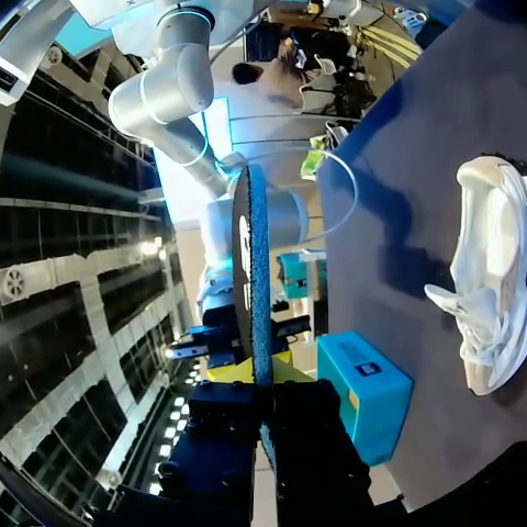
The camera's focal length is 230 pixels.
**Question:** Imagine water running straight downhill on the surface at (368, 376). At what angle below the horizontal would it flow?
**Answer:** roughly 90 deg

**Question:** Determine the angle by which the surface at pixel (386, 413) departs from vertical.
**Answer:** roughly 3 deg

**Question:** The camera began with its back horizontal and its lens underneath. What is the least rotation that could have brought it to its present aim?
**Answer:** roughly 89 deg

